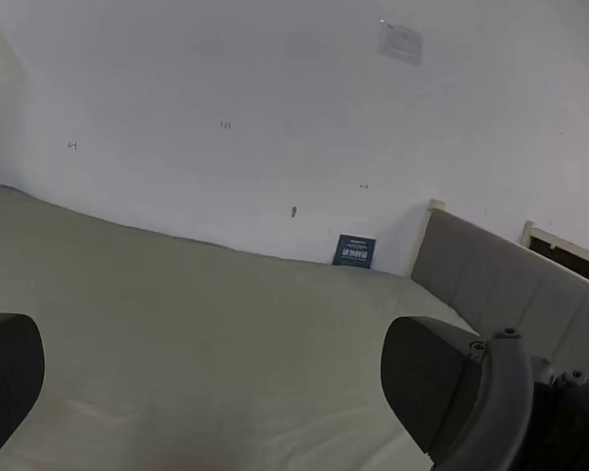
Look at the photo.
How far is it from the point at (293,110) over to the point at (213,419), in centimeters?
102.9 centimetres

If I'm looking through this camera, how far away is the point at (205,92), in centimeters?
102.0 centimetres

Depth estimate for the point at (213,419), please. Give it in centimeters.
44.0 centimetres

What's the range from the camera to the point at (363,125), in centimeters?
116.6 centimetres

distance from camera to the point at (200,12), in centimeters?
91.2 centimetres

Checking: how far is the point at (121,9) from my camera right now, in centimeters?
83.8 centimetres

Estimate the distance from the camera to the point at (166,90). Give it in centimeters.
98.9 centimetres

